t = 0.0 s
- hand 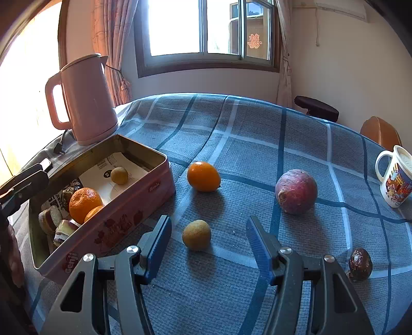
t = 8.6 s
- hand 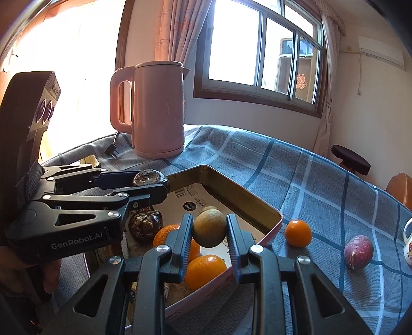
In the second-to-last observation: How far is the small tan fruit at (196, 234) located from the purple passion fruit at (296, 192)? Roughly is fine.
11 cm
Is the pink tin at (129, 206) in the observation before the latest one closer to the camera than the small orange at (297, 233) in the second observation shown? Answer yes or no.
yes
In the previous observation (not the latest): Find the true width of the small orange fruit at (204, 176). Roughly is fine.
4 cm
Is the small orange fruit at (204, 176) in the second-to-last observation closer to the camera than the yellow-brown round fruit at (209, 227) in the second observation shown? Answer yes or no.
no
